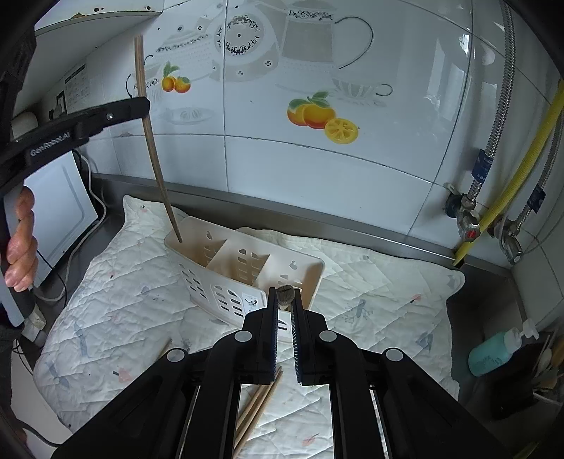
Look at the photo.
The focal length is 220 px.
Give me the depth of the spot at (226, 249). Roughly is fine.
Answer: 28 centimeters.
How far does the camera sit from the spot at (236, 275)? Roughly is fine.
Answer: 31 centimeters.
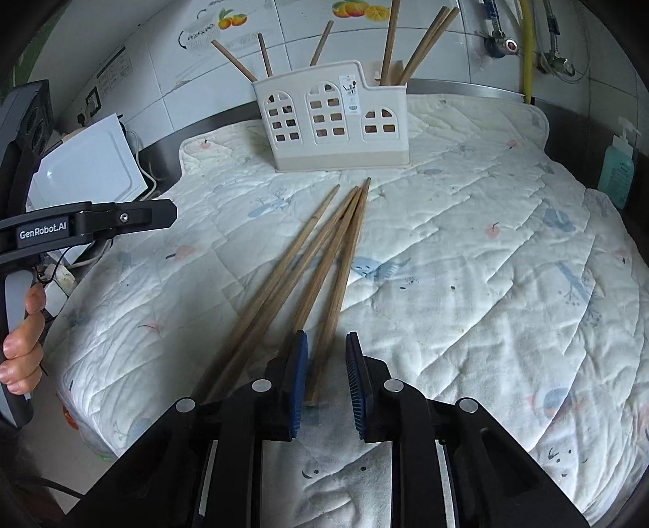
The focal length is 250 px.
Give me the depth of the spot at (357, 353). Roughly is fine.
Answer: 10 centimeters.
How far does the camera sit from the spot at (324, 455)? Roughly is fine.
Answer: 9 centimeters.
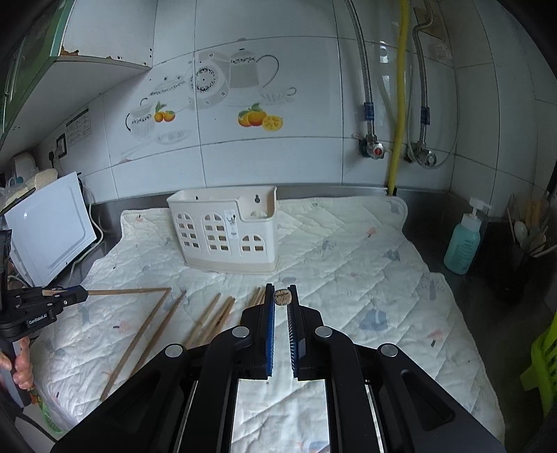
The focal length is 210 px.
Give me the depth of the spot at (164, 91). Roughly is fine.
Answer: 39 centimeters.
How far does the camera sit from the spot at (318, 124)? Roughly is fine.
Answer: 42 centimeters.
